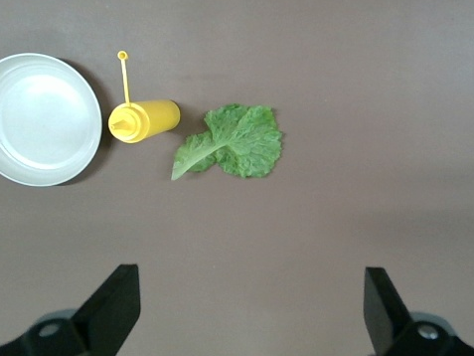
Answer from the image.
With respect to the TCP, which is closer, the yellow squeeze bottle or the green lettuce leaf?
the yellow squeeze bottle
